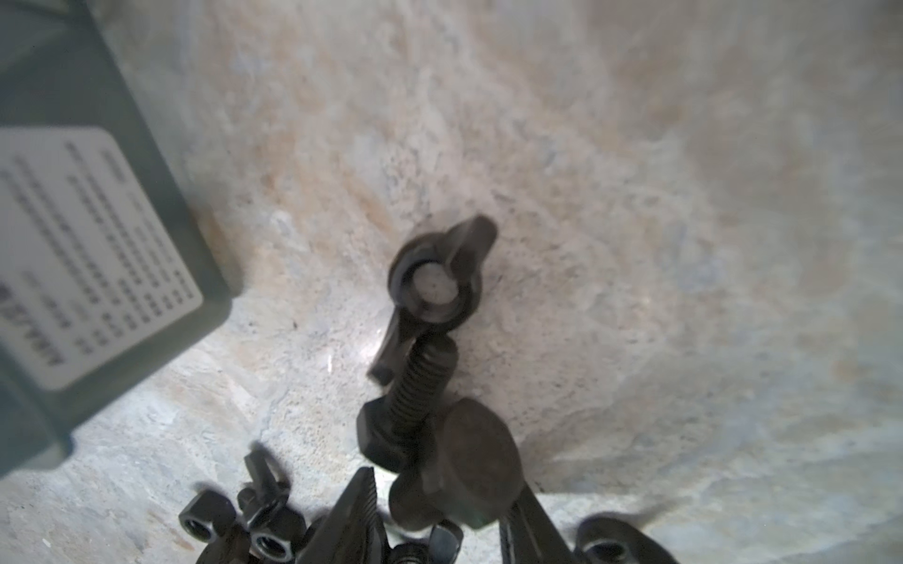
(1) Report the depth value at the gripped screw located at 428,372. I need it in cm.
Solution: 7.2 cm
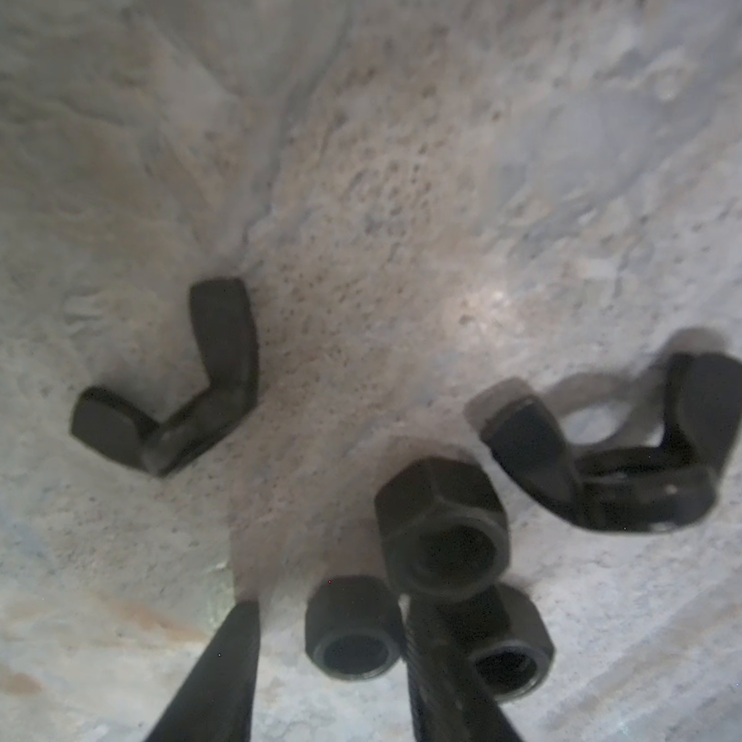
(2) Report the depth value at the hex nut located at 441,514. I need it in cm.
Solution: 7.1 cm
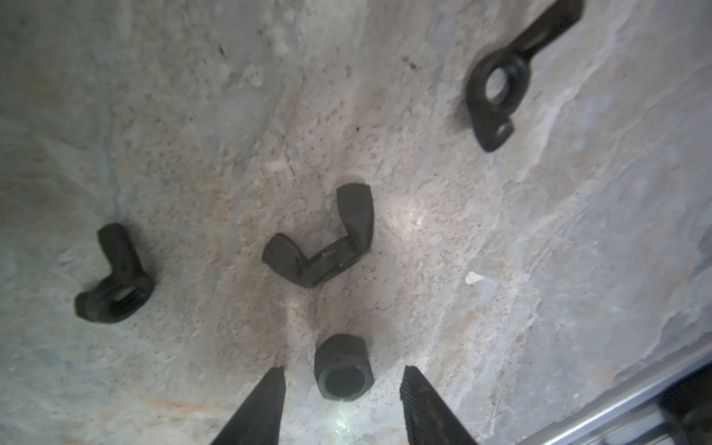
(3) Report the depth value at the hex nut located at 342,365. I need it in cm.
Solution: 8.9 cm
